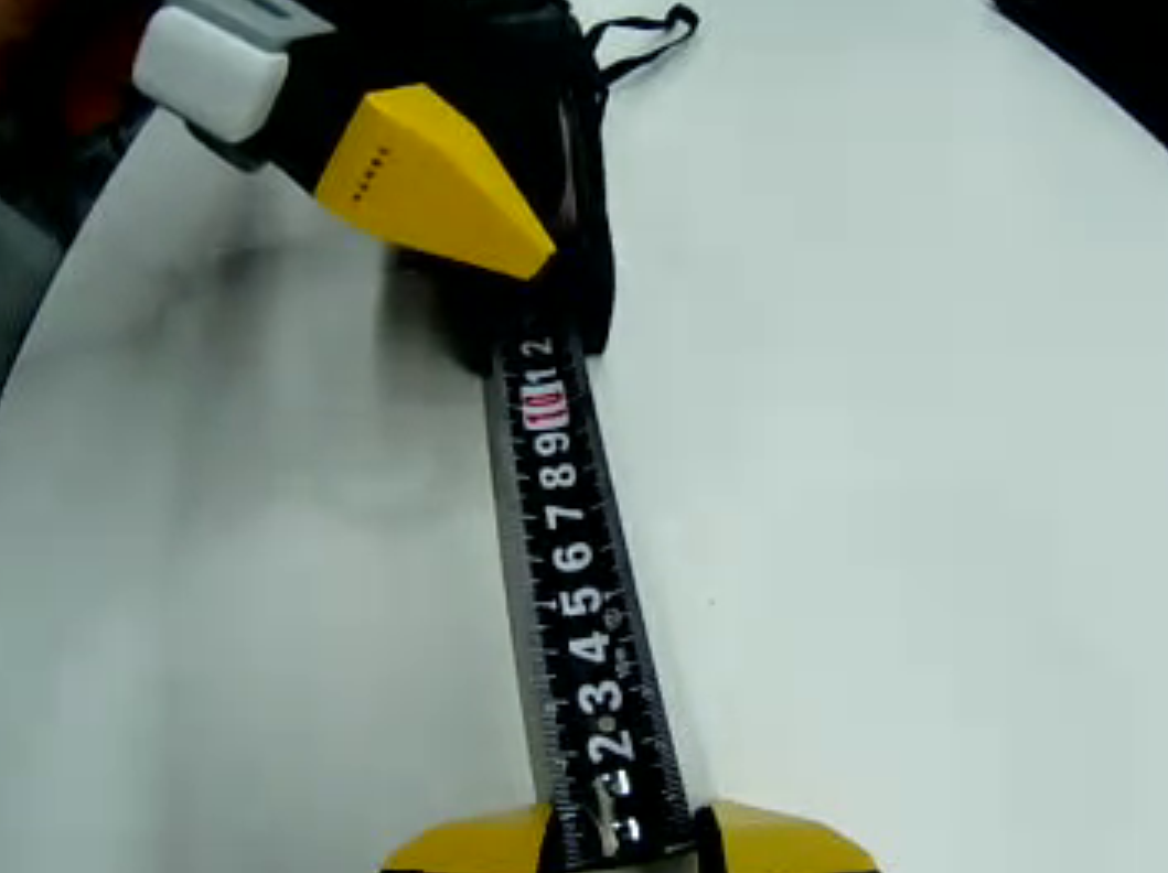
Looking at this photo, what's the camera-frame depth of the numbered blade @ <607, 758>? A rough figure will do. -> About 12 cm
